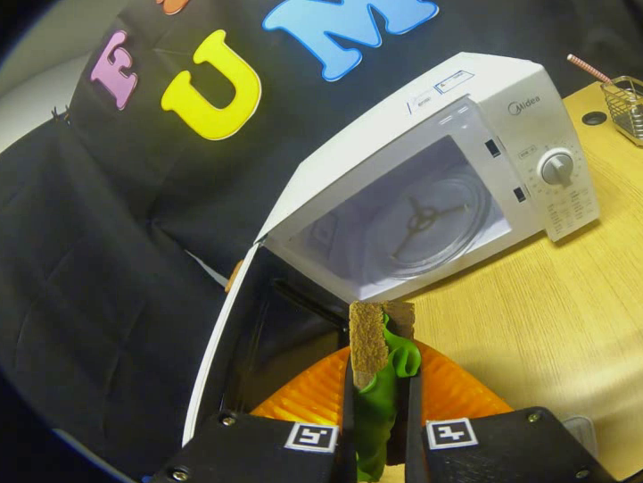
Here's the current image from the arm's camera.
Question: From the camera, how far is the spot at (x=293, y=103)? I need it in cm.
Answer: 67.0 centimeters

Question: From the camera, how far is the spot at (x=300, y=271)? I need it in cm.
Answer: 40.0 centimeters

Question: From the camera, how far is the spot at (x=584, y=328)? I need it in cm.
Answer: 19.8 centimeters

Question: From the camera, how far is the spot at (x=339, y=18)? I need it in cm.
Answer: 47.7 centimeters

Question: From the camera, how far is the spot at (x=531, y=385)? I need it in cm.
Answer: 20.8 centimeters

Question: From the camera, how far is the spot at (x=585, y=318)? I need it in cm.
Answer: 20.4 centimeters

